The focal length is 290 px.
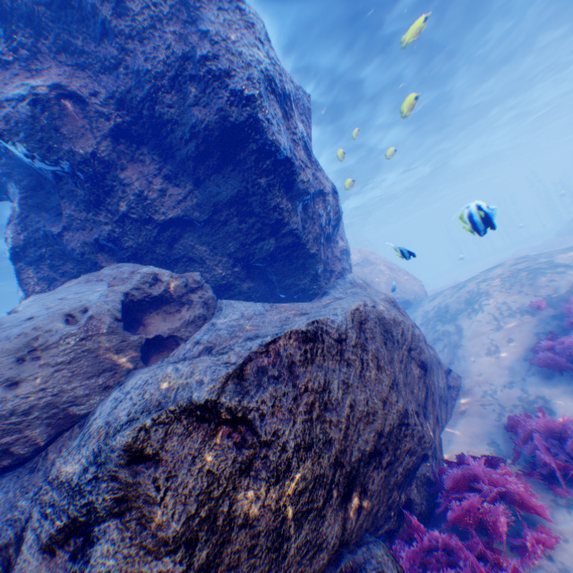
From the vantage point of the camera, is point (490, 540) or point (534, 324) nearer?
point (490, 540)

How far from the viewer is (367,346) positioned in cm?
344

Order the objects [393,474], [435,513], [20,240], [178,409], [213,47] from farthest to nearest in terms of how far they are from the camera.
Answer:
[20,240] → [213,47] → [435,513] → [393,474] → [178,409]

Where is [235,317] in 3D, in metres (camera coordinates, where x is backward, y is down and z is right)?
(-4.72, 0.51, -0.83)

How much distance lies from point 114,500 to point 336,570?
73.0 inches

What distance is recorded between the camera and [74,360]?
3477 millimetres

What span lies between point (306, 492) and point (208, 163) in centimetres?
509

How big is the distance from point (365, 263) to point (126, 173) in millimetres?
14376

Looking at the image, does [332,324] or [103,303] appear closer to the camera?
[332,324]

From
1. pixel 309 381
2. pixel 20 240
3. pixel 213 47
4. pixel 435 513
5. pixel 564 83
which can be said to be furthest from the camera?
pixel 564 83

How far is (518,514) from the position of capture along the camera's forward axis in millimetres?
3641

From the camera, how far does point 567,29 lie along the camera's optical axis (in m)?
17.5

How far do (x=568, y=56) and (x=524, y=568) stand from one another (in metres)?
32.2

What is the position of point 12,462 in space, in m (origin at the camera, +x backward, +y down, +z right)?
(-2.95, 1.81, -2.81)

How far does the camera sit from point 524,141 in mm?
39375

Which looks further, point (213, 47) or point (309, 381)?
point (213, 47)

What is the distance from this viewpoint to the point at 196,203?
5512 mm

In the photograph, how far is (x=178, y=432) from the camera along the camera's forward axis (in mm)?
1991

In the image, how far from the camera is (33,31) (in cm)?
437

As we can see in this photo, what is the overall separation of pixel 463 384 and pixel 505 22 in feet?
61.7

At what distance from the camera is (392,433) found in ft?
10.2

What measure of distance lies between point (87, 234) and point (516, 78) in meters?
29.2

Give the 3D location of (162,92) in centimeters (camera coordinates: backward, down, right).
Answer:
(-465, -315, -201)
